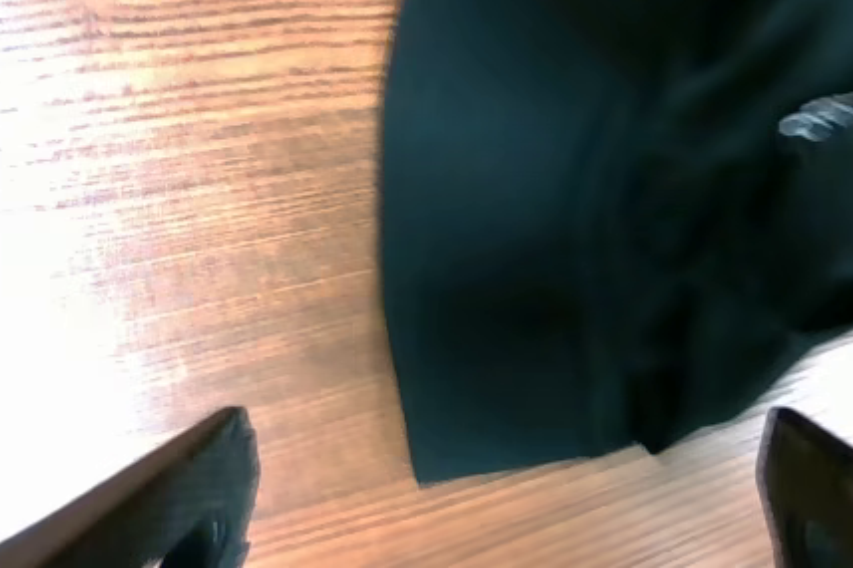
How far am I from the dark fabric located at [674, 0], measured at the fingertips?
Approx. 138 mm
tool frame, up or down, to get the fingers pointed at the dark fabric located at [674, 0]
Up
